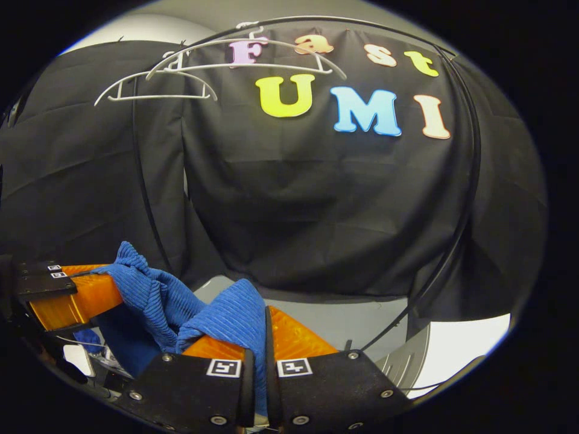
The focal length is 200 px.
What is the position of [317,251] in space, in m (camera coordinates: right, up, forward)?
(0.163, -0.221, 1.074)

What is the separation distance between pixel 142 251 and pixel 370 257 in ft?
4.540

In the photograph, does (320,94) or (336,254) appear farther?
(336,254)

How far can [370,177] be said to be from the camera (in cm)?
89.5

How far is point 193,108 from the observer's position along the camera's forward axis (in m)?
0.846

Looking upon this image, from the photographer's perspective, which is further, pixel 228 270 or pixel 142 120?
pixel 228 270

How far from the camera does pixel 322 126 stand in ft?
2.760

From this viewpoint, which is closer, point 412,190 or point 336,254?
point 412,190

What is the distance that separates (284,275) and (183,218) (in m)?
0.736

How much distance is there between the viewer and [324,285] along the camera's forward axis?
115.2cm

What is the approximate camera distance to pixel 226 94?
811 mm

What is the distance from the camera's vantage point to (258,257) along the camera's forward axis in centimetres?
113.3

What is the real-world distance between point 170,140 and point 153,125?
0.163 metres

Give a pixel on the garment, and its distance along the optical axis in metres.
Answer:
(228, 316), 0.103 metres

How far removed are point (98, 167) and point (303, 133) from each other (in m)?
1.064

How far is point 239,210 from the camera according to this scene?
3.375 ft

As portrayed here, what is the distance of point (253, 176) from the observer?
3.141 ft

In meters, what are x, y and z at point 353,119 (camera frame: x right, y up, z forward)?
(0.336, 0.538, 0.807)
